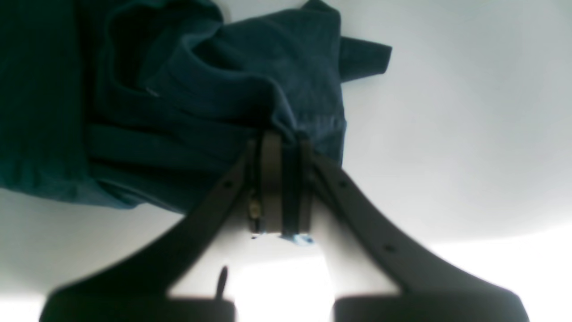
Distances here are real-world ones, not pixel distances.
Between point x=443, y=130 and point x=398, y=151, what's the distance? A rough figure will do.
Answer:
About 39 mm.
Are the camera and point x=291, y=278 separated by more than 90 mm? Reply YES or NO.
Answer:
YES
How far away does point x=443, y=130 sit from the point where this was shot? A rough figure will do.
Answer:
Estimated at 186 mm.
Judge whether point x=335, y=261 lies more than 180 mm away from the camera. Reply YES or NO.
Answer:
NO
